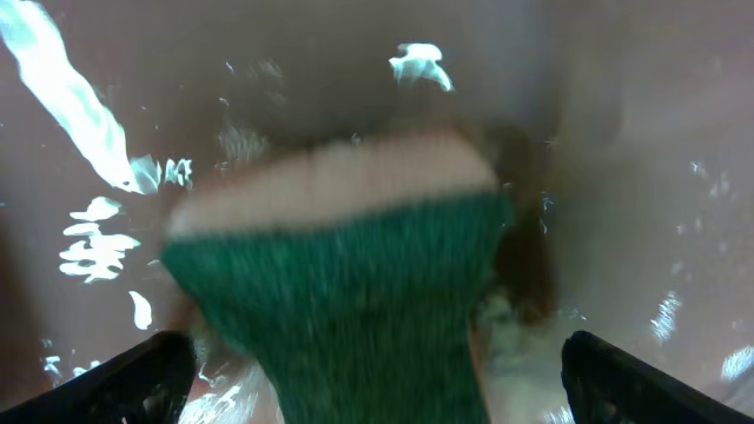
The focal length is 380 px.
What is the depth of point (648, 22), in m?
0.072
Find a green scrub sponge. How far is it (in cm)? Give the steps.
Position in the image: (343, 283)
Opposite edges: (173, 277), (489, 277)
Apparent span = 489 - 173 = 316 px
Actual span ~ 6.7 cm
Distance from the camera = focal length * actual span / apparent span = 380 * 6.7 / 316 = 8.1 cm
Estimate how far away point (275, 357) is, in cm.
8.0
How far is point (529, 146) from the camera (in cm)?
8.1
